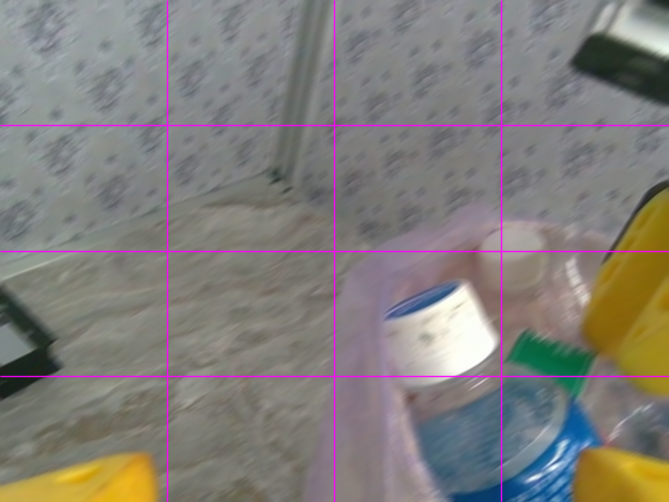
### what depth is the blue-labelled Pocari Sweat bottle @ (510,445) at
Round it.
5in

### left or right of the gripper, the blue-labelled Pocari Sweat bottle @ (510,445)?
right

